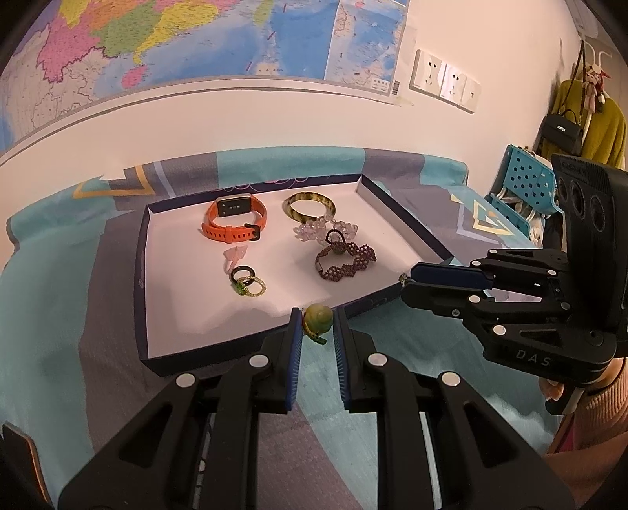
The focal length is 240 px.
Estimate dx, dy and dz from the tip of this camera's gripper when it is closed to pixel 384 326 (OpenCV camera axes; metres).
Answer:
(0.059, 0.029, 0.066)

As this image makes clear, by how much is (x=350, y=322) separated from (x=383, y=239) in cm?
12.6

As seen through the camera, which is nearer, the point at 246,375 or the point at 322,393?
the point at 246,375

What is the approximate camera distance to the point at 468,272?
13.9 centimetres

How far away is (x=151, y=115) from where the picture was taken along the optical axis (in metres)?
0.229

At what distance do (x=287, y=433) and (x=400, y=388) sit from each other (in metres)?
0.106

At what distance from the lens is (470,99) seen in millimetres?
408

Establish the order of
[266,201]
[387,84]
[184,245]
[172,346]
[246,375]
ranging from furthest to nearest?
1. [387,84]
2. [266,201]
3. [184,245]
4. [172,346]
5. [246,375]

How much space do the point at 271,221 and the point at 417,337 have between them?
197 mm

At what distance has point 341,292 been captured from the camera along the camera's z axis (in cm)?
21.6

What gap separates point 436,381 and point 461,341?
16.5cm

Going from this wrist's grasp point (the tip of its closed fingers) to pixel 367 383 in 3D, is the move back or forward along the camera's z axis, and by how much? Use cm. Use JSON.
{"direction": "back", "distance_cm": 6.0}

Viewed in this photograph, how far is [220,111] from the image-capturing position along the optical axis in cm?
27.4

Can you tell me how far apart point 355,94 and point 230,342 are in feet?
1.295

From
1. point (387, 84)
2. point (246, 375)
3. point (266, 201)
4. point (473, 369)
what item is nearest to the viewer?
point (246, 375)

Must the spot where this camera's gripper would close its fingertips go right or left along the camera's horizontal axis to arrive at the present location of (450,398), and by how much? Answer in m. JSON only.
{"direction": "right", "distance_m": 0.041}

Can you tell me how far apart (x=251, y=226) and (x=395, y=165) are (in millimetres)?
345

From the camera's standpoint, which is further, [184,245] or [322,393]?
[184,245]

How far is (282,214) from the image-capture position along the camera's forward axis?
285 mm

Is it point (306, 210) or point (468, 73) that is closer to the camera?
point (306, 210)

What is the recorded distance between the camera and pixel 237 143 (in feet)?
1.043

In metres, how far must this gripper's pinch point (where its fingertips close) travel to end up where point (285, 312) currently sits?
0.067

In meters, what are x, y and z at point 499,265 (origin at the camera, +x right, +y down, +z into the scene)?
(0.127, 0.009, 0.132)

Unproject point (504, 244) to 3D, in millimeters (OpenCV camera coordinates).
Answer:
(335, -14, 333)

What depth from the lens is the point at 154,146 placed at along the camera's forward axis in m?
0.260

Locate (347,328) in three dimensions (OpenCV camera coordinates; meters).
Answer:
(0.014, 0.032, 0.098)

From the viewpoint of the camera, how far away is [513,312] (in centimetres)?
9.2
